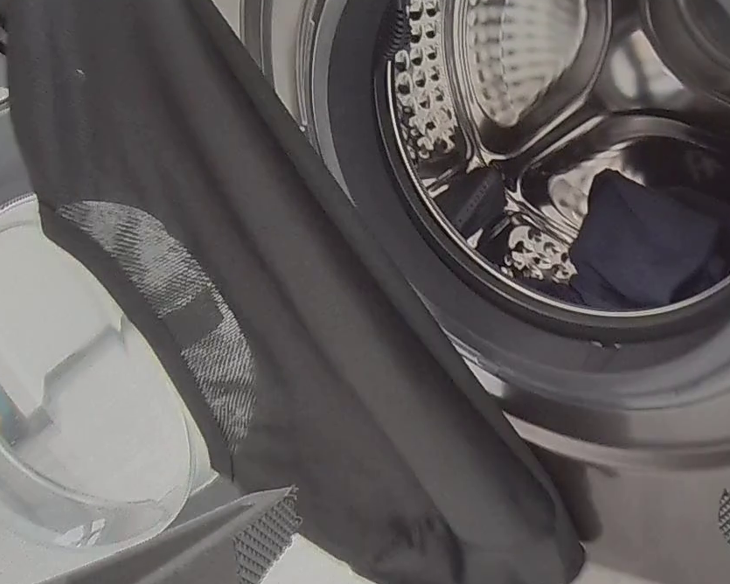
Which is the more faraway one, the spot at [570, 81] or the spot at [516, 330]?
=> the spot at [570, 81]
Please report the distance between the lens and the spot at [536, 356].
=> 32 cm
what depth is the spot at [629, 29] at
=> 34 cm
I'd like the distance from the camera to the spot at [646, 202].
=> 33 cm
Depth reading at the spot at [524, 160]?
=> 54 cm
How far does the spot at [500, 52] lie from the point of view of this shot?
=> 48 cm
How far do you reckon the spot at [646, 202] is from the spot at [536, 356]?
=> 16 cm
